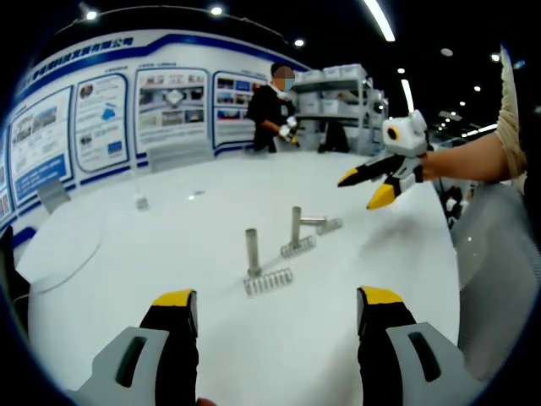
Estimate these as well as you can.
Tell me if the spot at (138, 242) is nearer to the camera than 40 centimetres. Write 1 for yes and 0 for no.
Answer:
1
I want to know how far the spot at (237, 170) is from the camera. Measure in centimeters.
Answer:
Around 75.7 centimetres
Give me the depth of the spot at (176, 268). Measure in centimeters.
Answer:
Around 19.8 centimetres
